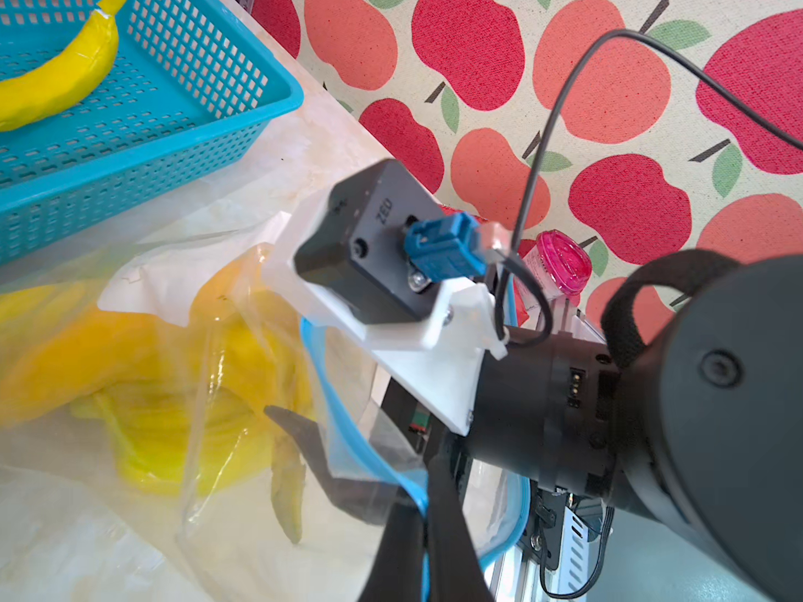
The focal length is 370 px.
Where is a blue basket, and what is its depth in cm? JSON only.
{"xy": [189, 97], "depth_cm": 42.3}
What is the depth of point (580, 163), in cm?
56.6
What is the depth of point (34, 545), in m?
0.21
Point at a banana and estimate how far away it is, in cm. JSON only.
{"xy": [10, 104], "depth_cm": 28.9}
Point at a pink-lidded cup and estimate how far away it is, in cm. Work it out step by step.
Location: (559, 262)
Edges: (540, 233), (577, 293)
Size in the image = sqrt((577 - 540)^2 + (293 - 233)^2) = 70 px
Real size: about 9.5 cm
Distance from the camera = focal length * real size / size in the image = 370 * 9.5 / 70 = 50.2 cm
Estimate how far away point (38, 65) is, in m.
0.35
